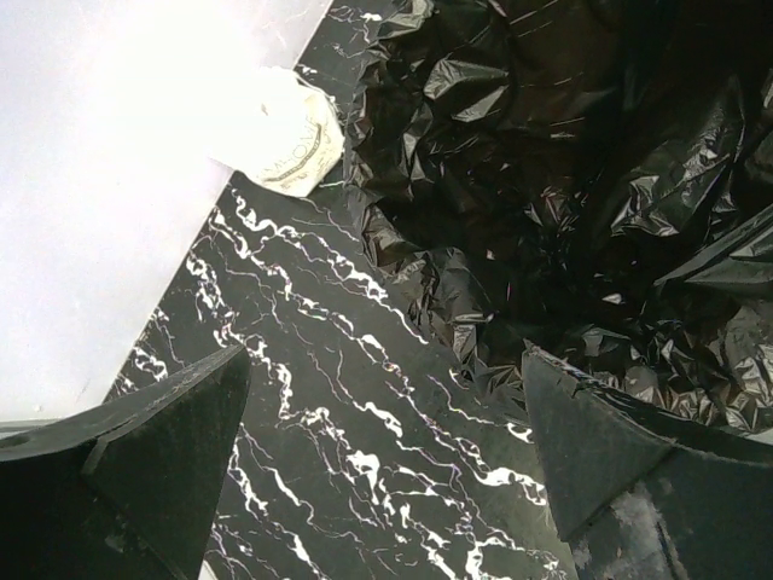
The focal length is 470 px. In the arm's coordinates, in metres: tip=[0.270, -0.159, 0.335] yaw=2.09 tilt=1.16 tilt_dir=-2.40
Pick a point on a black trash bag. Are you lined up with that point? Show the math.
Black trash bag: pixel (559, 162)
Where the gripper would land if it went straight down: (547, 393)
Offset right in the image ≈ 0.038 m
Offset up in the image ≈ 0.168 m
Image right, in the arm's axes = (cos(yaw), sin(yaw)) = (cos(2.09), sin(2.09)) = (-0.496, 0.868)
Image up, in the arm's axes = (-sin(yaw), cos(yaw)) = (-0.868, -0.496)
Move = offset right × image right + offset up × image up = 0.038 × (-0.496, 0.868) + 0.168 × (-0.868, -0.496) = (-0.165, -0.050) m
Target = tip + move = (0.270, -0.159) + (-0.165, -0.050) = (0.105, -0.209) m
Length of the move = √((-0.165)² + (-0.050)²) = 0.172 m
Lined up (within 0.02 m)? 0.172 ≥ 0.02, so no
